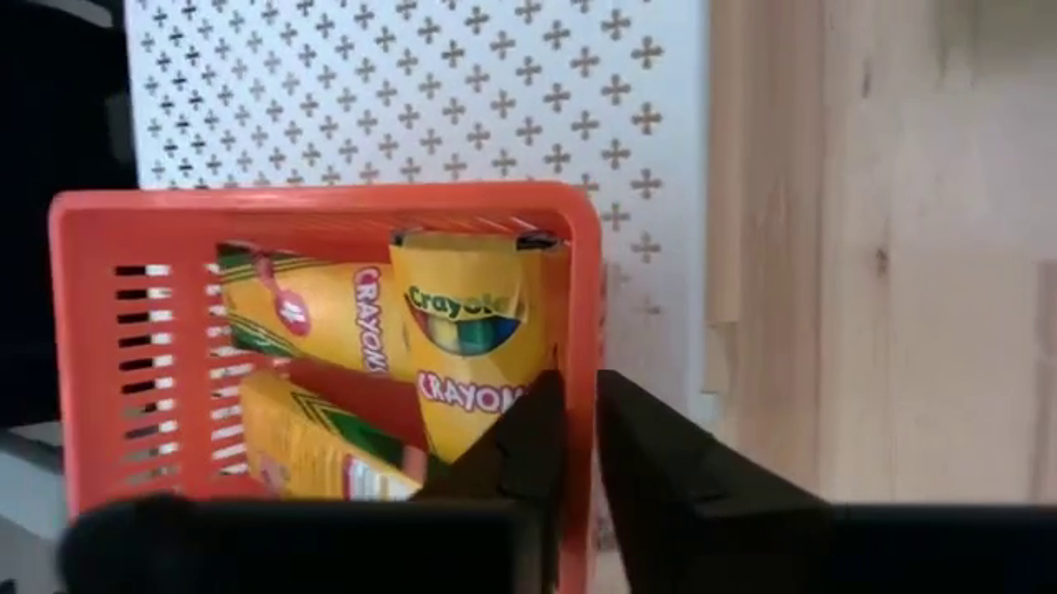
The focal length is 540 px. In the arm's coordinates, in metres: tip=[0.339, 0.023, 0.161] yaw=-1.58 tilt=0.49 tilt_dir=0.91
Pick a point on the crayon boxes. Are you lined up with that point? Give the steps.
Crayon boxes: pixel (471, 337)
Spot straight below the gripper: (620, 363)
Error right in the picture ≈ -0.020 m
Error up in the picture ≈ 0.011 m
Picture right, in the arm's axes = (cos(yaw), sin(yaw)) = (cos(-1.58), sin(-1.58)) = (-0.009, -1.000)
Picture up, in the arm's axes = (-sin(yaw), cos(yaw)) = (1.000, -0.009)
Move = error right × picture right + error up × picture up = -0.020 × (-0.009, -1.000) + 0.011 × (1.000, -0.009) = (0.011, 0.020) m
Target = tip + move = (0.339, 0.023) + (0.011, 0.020) = (0.350, 0.043) m
Length of the move = √(0.011² + 0.020²) = 0.023 m
Lined up (within 0.02 m)? 0.023 ≥ 0.02, so no
